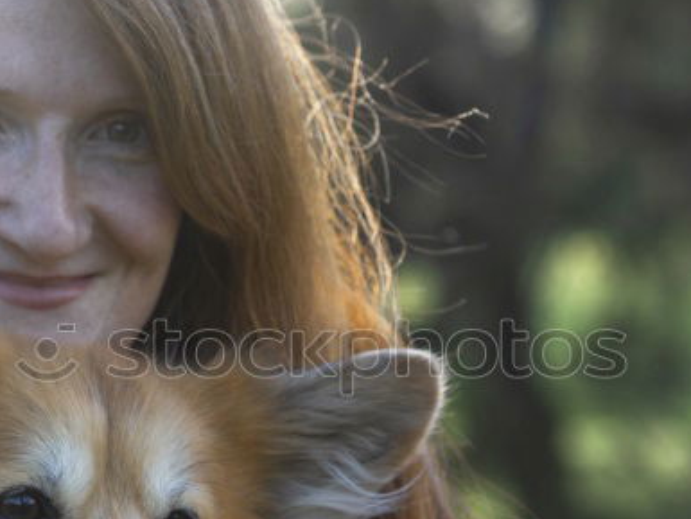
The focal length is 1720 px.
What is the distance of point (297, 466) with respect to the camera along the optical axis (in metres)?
2.46

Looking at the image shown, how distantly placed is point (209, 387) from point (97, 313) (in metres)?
0.20

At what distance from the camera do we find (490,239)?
4610mm

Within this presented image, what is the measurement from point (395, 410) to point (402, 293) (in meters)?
2.02

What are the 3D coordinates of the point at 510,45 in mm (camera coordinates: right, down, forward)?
(468, -605, 4928)

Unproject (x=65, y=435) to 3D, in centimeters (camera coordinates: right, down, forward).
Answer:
(-36, 23, 220)

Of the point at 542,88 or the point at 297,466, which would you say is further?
the point at 542,88

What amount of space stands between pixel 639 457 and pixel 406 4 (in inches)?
59.5

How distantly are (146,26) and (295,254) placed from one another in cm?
42

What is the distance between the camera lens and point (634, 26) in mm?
4889

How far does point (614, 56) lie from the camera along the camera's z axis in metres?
4.92

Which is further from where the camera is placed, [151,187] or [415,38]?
[415,38]

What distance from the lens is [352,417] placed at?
2406 millimetres

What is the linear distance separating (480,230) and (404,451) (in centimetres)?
224

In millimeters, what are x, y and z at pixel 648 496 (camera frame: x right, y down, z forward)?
(910, 711, 5137)

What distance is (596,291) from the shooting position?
4.99 meters

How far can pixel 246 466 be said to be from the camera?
242 centimetres

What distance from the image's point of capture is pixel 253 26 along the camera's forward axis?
2.45 metres

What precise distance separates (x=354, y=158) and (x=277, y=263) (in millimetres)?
660

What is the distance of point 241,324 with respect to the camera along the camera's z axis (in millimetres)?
2635

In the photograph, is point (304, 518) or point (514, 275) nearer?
point (304, 518)
